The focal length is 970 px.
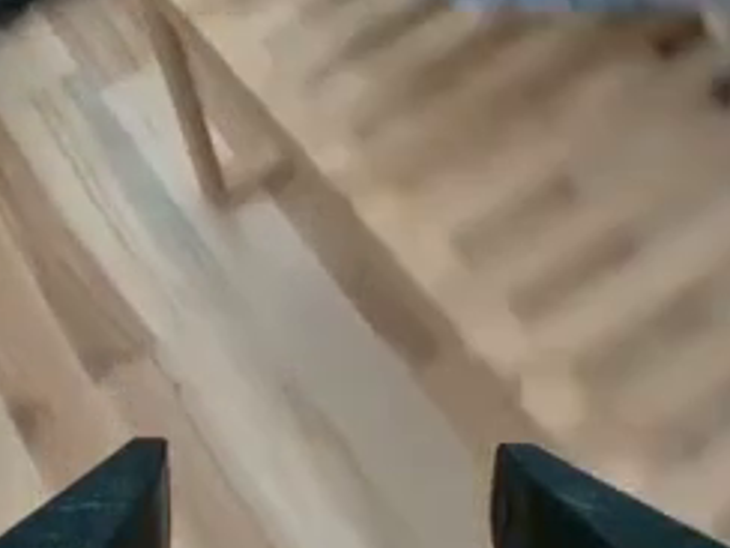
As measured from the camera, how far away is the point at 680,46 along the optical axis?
1.123 ft

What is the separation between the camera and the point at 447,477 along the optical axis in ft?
1.452

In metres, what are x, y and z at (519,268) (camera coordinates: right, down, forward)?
(0.044, -0.001, 0.297)

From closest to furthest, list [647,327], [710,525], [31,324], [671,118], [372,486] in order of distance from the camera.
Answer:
[710,525] < [647,327] < [671,118] < [372,486] < [31,324]

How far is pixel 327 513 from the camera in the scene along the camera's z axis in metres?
0.436

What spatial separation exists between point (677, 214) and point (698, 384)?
0.187 feet

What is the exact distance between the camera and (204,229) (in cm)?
53.4

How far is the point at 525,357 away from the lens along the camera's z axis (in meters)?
0.280

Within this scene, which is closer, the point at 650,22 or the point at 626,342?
the point at 626,342

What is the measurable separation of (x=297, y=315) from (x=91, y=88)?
0.735ft

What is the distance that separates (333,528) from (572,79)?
0.714 ft

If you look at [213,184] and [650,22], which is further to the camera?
[213,184]

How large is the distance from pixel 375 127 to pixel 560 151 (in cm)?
6.0

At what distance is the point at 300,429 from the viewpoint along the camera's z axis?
18.13 inches

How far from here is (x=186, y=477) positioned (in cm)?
44.9

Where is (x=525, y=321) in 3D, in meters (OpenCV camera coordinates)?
(0.045, 0.014, 0.287)

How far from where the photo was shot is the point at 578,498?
9.2 centimetres

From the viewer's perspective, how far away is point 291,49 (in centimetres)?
35.7

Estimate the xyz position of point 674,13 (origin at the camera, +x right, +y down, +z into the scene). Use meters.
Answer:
(0.104, -0.088, 0.351)

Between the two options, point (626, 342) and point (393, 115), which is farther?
point (393, 115)

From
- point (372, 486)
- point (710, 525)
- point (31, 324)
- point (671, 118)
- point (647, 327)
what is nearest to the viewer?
point (710, 525)

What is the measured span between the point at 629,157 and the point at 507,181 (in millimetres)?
38

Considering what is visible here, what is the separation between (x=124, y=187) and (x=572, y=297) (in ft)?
1.107
